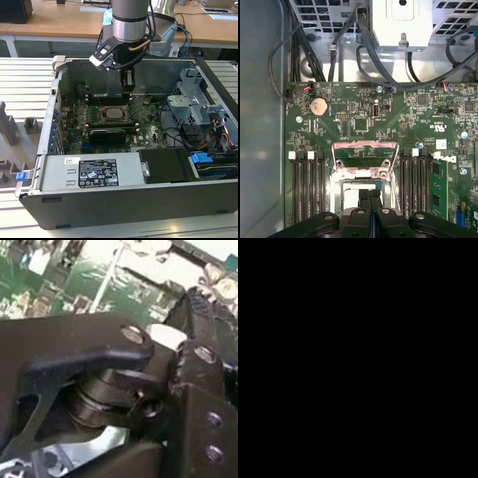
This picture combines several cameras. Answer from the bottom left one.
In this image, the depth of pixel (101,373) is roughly 0.11 m.
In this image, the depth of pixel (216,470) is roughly 0.08 m.
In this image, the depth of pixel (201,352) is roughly 0.12 m.
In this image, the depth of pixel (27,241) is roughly 0.21 m.
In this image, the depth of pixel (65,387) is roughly 0.11 m.
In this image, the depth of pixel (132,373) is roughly 0.11 m.
